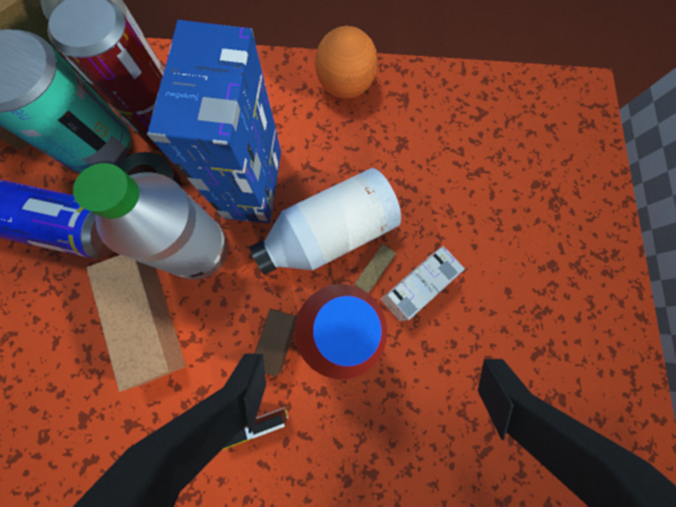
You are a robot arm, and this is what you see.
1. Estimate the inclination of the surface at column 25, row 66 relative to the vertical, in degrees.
around 90 deg
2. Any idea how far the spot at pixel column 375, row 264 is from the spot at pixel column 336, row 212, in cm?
around 8 cm
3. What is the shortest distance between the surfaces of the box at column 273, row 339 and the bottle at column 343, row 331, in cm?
around 1 cm
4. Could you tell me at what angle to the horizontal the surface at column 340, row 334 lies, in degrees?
around 0 deg
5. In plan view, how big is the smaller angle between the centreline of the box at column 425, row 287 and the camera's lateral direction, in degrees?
around 40 deg
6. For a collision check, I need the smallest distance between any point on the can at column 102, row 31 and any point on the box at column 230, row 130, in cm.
around 5 cm
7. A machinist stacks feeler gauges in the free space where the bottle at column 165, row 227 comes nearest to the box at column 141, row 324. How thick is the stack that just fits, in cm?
around 1 cm
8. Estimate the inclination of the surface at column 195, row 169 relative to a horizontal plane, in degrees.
around 90 deg
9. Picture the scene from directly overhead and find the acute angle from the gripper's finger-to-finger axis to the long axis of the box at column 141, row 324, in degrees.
around 66 deg
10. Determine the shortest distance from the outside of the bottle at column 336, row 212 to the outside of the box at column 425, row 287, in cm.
around 4 cm
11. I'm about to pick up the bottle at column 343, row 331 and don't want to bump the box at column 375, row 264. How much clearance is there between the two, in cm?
around 2 cm
